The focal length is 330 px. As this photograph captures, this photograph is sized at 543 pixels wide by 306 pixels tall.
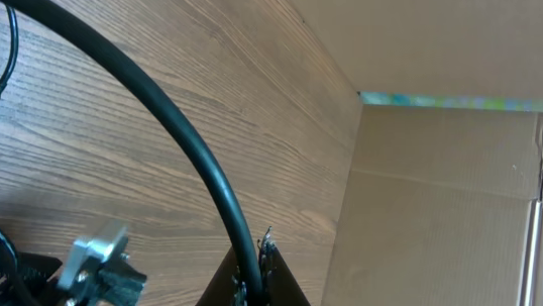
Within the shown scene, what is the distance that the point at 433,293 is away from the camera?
0.82m

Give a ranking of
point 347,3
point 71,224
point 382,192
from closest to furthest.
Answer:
point 71,224 → point 347,3 → point 382,192

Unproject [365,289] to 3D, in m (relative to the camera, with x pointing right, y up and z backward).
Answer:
(0.252, -0.364, -0.897)

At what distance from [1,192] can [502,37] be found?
776 mm

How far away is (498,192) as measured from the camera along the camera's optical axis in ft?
2.65

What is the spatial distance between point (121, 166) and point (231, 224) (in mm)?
344

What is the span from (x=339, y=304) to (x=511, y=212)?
48.3 cm

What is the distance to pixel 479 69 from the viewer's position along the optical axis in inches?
28.36

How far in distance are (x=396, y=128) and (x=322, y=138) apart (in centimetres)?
28.6

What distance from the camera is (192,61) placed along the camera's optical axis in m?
0.45

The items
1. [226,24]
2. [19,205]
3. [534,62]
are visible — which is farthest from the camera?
[534,62]

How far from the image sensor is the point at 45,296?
0.21m

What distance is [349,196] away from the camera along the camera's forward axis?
988 mm

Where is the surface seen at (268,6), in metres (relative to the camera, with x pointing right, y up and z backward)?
(-0.005, 0.262, -0.577)

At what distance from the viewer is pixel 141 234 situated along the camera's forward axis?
0.41 metres

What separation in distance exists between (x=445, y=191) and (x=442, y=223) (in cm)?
8.3

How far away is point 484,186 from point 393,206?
223mm

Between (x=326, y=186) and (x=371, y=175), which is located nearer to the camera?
(x=326, y=186)

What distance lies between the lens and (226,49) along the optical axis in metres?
0.50

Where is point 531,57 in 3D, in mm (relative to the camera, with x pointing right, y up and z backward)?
(499, 185, -639)

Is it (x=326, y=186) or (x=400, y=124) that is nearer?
(x=326, y=186)

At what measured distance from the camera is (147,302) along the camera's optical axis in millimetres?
435
